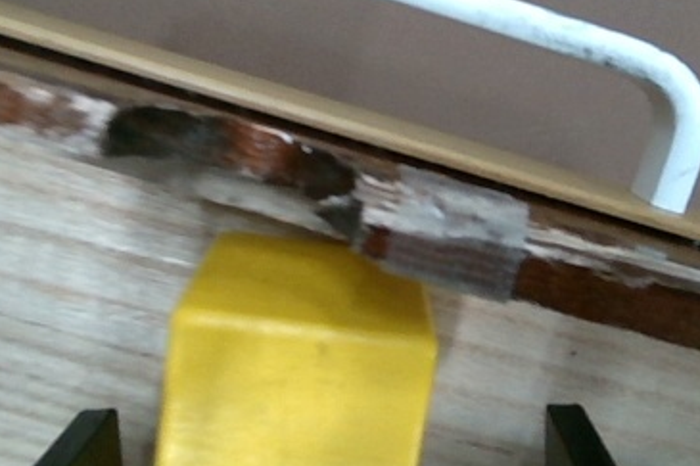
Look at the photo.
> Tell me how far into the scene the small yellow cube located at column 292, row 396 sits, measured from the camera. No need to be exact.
That's 13 cm.
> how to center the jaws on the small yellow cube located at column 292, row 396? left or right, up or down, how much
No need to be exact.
Move the gripper 1 cm left and 2 cm up.
